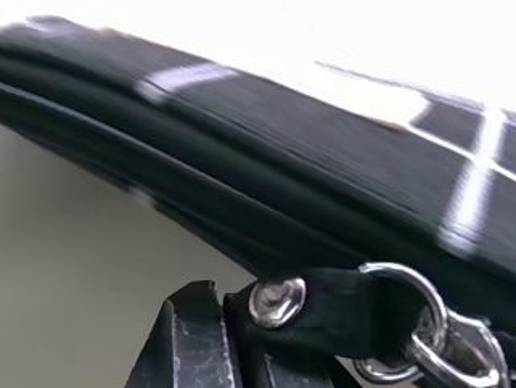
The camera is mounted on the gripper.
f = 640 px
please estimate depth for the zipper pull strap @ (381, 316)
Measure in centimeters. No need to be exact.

About 7 cm.

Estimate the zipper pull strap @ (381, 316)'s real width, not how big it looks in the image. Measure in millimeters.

About 14 mm.

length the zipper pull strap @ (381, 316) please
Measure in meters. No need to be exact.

About 0.03 m.

